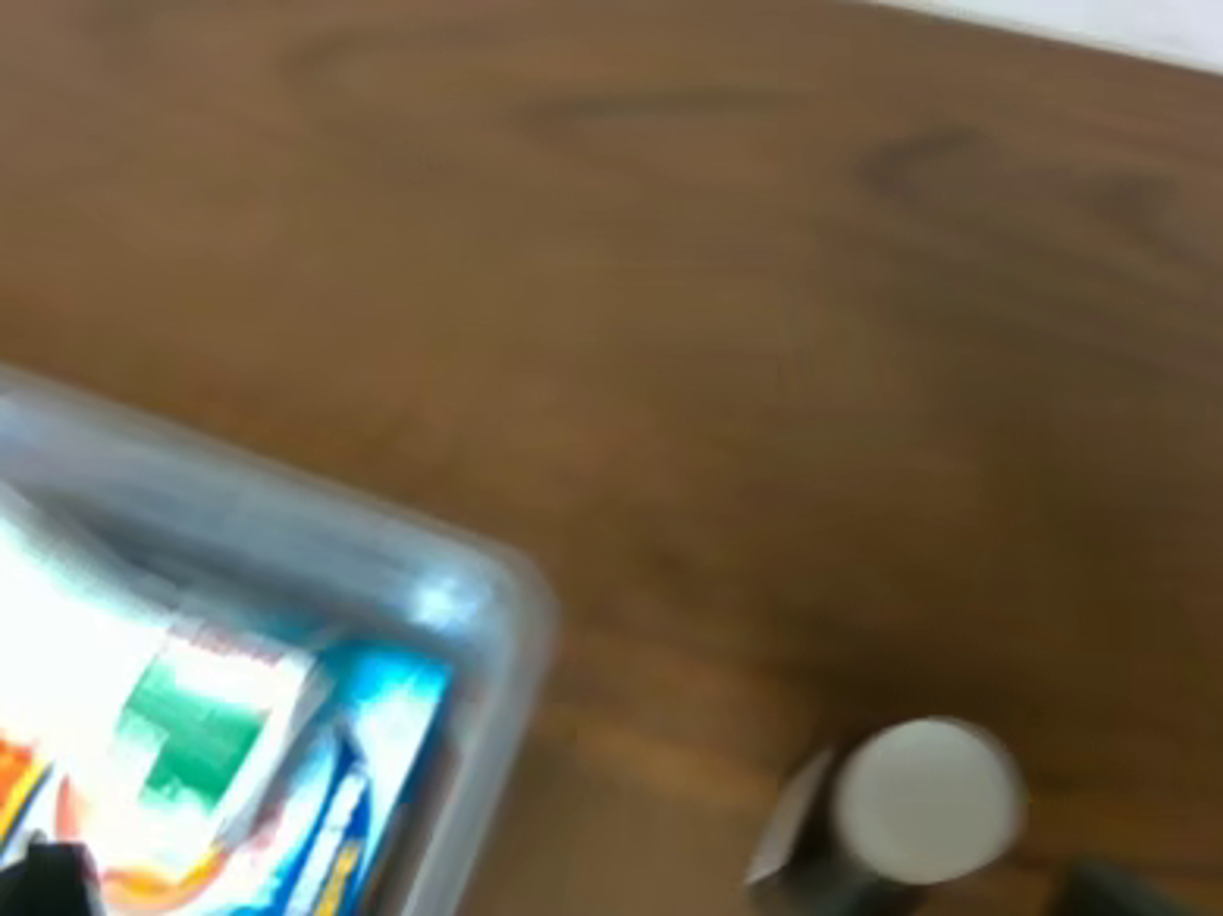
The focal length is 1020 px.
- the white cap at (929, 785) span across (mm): 36
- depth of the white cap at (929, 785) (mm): 195
